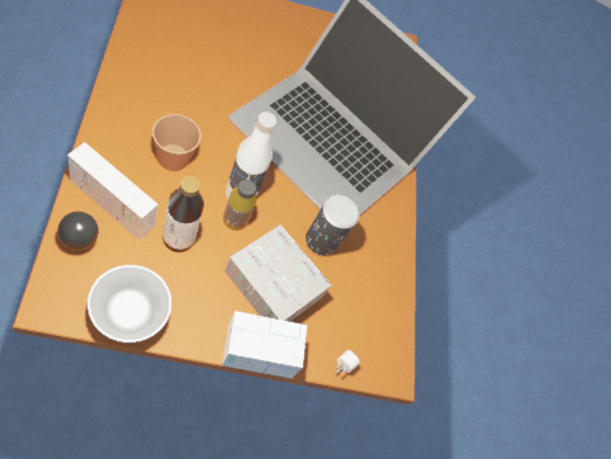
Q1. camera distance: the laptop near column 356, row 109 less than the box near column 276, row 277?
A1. no

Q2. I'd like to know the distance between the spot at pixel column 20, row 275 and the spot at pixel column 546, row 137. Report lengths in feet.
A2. 6.8 feet

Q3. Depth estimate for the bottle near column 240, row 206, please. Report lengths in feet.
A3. 3.6 feet

